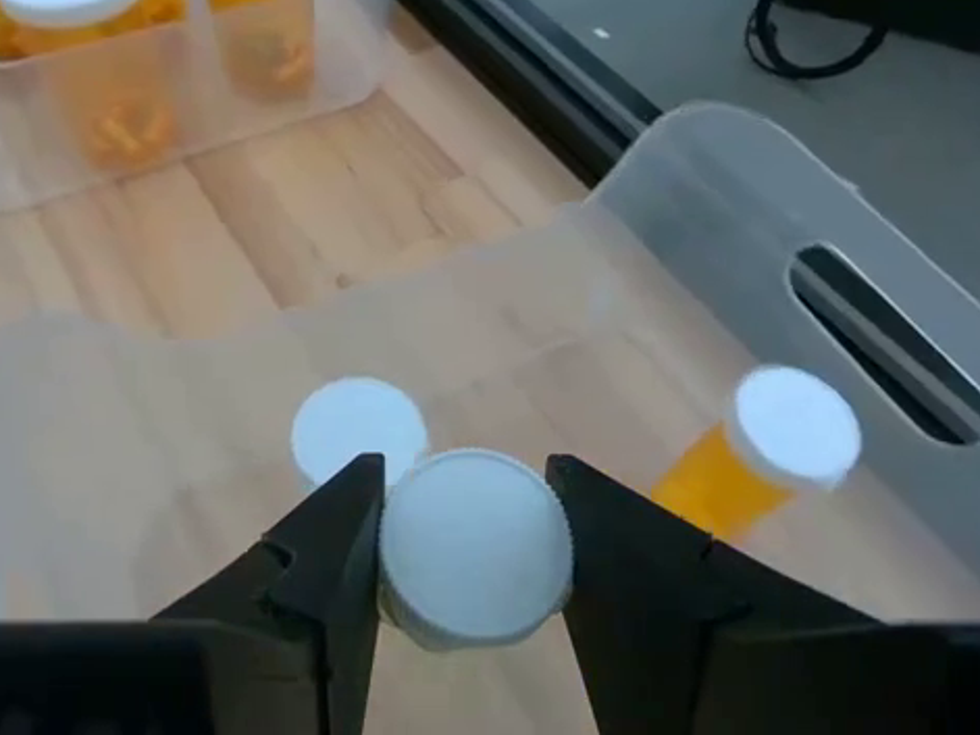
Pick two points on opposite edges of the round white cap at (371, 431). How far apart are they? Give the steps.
True size ~ 2.6 cm
Edges: (291, 434), (425, 430)
Apparent size = sqrt((425 - 291)**2 + (434 - 430)**2) = 134 px
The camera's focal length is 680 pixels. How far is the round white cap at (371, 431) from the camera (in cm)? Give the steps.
Depth = focal length * true size / apparent size = 680 * 2.6 / 134 = 13.2 cm
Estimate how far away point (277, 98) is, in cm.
27.0
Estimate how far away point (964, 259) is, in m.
1.239
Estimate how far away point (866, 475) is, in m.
0.204
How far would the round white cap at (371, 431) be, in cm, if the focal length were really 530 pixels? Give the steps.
Depth = focal length * true size / apparent size = 530 * 2.6 / 134 = 10.3 cm
